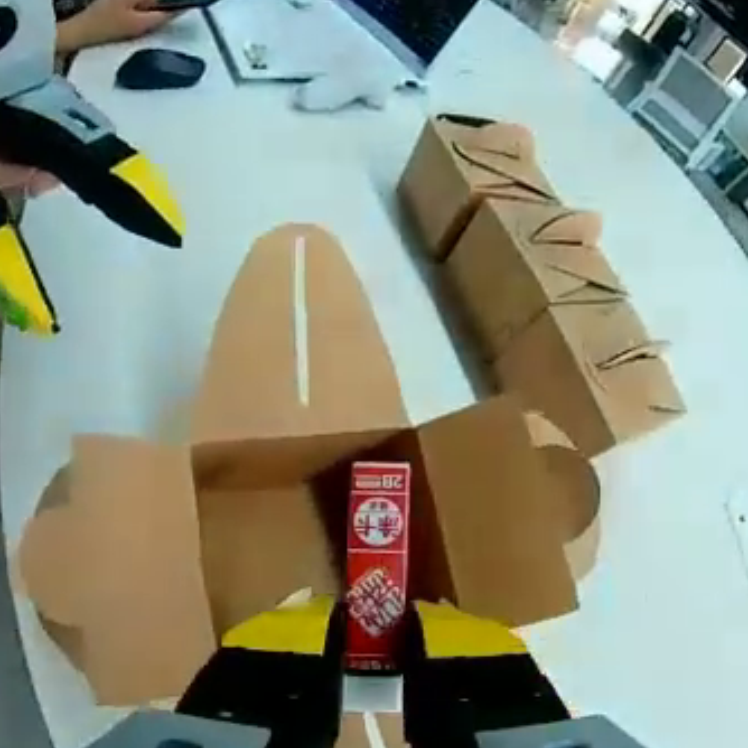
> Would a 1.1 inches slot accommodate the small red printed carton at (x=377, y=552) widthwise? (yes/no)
yes
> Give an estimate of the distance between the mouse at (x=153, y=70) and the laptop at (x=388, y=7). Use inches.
15.1 inches
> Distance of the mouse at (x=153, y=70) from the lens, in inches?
15.0 inches
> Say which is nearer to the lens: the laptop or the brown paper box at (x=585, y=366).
the brown paper box
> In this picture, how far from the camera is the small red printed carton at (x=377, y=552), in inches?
4.4 inches
